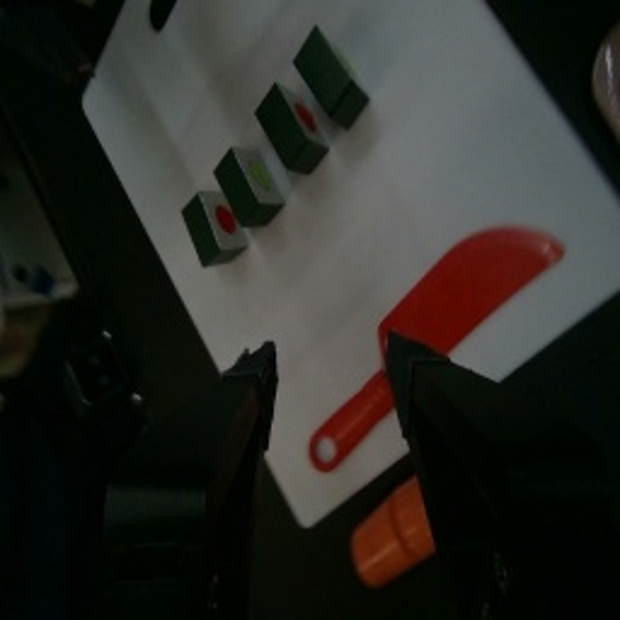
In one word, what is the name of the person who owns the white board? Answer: Unknown
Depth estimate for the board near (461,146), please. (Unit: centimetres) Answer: 23.3 centimetres
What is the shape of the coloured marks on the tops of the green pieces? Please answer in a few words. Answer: Round, roughly circular
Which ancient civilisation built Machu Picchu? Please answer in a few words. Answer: The Inca civilisation
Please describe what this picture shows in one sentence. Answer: A dark gripper is positioned over a white cutting board holding a red toy-like knife and a row of four dark green blocks that resemble sushi pieces, with an orange object beside the board.
